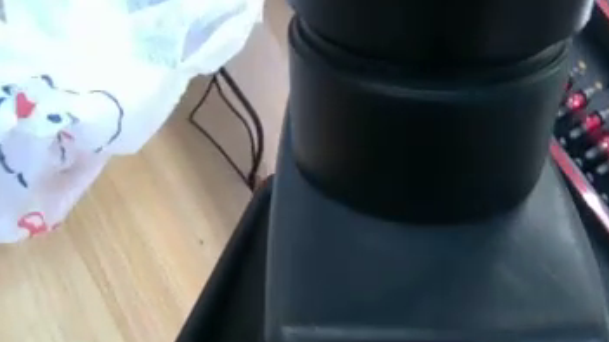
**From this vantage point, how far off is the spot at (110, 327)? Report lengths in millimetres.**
250 millimetres

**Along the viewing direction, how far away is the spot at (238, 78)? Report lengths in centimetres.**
57.6 centimetres

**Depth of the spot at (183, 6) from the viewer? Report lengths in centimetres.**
33.8 centimetres

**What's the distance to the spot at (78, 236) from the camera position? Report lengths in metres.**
0.274 metres

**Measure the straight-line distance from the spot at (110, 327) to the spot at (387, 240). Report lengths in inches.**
8.4 inches

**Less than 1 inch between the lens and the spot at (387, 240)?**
No

